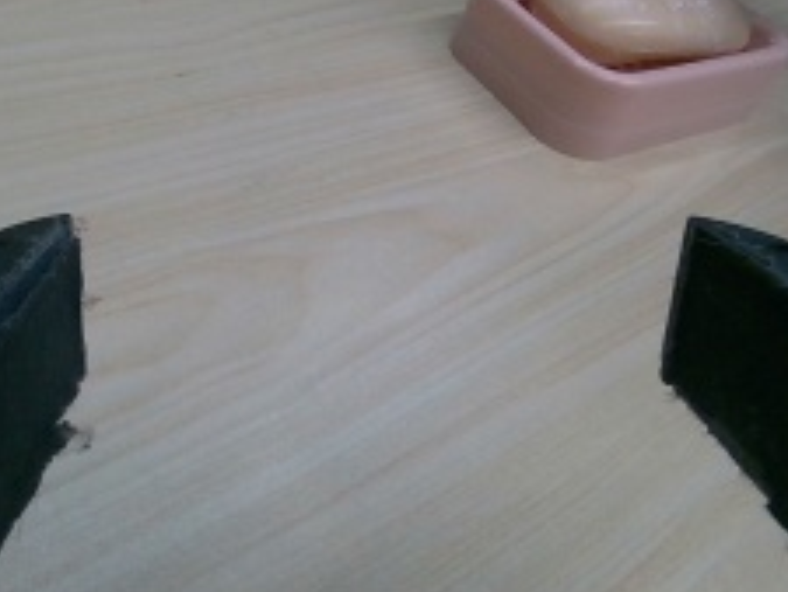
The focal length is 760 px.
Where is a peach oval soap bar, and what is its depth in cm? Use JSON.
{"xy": [639, 15], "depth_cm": 28.2}
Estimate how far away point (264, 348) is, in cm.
19.9
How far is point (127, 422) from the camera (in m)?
0.18
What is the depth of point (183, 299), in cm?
20.5
